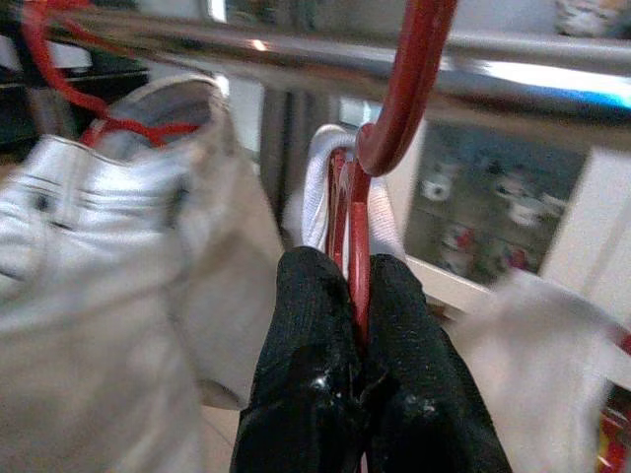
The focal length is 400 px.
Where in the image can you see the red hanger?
(399, 100)

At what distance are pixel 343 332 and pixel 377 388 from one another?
0.42 inches

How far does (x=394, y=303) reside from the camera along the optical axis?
7.3 cm

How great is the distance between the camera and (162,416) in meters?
0.296

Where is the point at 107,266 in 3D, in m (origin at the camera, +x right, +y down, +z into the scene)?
(-0.116, 0.021, 0.220)

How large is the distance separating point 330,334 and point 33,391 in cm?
23.1

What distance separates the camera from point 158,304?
275 mm

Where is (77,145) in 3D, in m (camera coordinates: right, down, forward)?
(-0.133, -0.047, 0.221)

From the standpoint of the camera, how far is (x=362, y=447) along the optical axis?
0.061m

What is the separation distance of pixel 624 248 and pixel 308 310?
61.3 cm

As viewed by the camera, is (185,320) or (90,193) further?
(185,320)

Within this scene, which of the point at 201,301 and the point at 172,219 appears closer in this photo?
the point at 172,219

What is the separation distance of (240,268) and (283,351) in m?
0.290

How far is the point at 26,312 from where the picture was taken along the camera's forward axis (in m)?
0.197

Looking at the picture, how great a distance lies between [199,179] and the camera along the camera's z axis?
248 millimetres

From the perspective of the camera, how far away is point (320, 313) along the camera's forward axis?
0.068 metres

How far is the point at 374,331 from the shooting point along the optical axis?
6.8cm
